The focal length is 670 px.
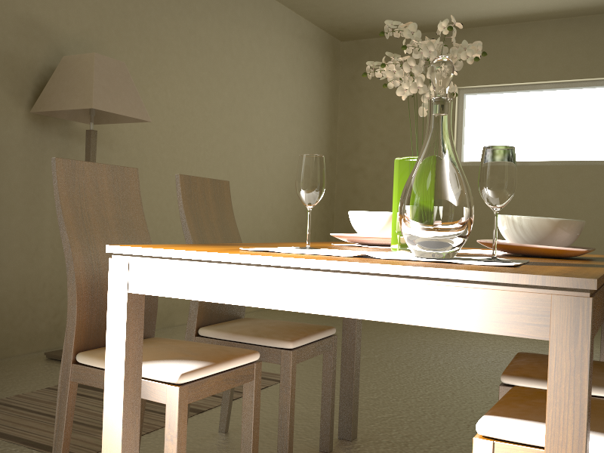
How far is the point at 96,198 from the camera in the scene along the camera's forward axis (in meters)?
2.00

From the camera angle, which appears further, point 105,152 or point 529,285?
point 105,152

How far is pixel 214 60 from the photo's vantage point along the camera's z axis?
5.58 m

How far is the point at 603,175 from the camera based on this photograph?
6582 mm

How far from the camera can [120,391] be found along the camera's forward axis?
1.47 metres

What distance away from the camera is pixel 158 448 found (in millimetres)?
2460

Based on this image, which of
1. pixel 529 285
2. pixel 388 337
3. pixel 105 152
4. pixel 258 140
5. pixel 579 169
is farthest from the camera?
pixel 579 169

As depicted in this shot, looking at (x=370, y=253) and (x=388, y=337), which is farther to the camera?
(x=388, y=337)

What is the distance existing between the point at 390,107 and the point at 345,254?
635 centimetres

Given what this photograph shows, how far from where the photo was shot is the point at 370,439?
2.71 metres

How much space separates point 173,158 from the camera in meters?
5.14

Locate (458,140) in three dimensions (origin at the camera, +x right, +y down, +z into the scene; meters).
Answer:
(1.69, -0.93, 7.31)

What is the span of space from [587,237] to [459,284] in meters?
6.04

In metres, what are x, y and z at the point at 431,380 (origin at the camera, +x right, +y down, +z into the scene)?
(0.73, 0.87, 3.80)

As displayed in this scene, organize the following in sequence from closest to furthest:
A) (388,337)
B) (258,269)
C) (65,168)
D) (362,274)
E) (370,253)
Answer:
(362,274), (258,269), (370,253), (65,168), (388,337)

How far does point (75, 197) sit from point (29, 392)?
5.30 ft

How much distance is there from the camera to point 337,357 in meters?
4.33

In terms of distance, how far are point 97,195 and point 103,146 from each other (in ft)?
8.53

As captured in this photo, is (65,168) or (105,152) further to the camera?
(105,152)

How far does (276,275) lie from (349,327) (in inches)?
56.4

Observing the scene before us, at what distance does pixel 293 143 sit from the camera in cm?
689

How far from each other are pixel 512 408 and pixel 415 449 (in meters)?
1.25

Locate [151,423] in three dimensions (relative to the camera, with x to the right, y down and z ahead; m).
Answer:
(-0.62, 0.82, 2.75)
